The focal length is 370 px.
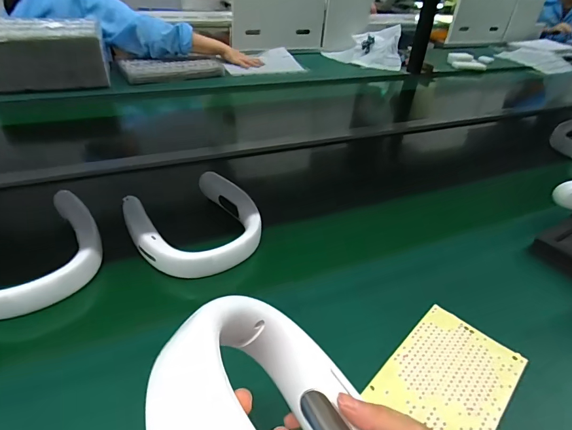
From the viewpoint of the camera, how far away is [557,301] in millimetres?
598

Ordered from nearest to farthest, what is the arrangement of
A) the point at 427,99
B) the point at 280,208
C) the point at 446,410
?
the point at 446,410, the point at 427,99, the point at 280,208

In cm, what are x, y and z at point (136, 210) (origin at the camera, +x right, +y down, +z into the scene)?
(-22.8, -0.7, 55.7)

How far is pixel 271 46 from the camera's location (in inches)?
61.47

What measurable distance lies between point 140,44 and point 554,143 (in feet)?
4.334

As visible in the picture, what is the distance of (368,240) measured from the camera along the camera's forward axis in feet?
3.264

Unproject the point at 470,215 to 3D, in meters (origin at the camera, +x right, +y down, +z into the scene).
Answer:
(0.384, 0.002, 0.762)

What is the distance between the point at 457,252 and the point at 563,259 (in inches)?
9.11

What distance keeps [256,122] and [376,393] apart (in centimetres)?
164.1

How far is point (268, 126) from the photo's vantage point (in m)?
1.899

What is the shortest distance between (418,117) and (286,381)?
71.10 inches

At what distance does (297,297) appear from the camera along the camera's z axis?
1.808ft

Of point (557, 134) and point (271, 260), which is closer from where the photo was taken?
point (271, 260)

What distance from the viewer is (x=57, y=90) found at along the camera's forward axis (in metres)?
1.097

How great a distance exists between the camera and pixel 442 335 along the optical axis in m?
0.450

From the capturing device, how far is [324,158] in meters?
1.985

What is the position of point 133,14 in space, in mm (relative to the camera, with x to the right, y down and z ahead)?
(-531, -695, 1272)

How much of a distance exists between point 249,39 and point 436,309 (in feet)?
4.620

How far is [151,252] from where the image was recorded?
1.662 feet

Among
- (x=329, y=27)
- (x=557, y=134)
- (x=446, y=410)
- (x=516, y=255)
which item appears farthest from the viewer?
(x=329, y=27)

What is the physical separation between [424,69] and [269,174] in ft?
3.070

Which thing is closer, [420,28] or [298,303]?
[298,303]
